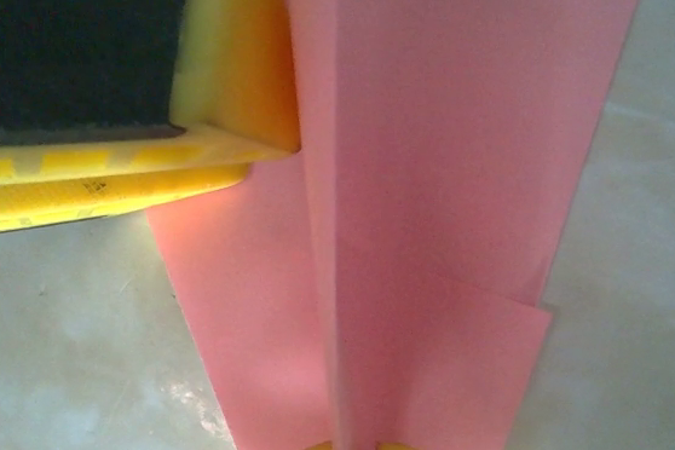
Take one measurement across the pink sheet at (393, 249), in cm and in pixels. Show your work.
True size ≈ 7.9 cm
Edges: (203, 197), (540, 290)
Size in pixels = sqrt((540 - 203)^2 + (290 - 197)^2) = 350 px
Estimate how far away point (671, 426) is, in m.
0.088
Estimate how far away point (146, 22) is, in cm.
4.9
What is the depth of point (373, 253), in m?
0.100
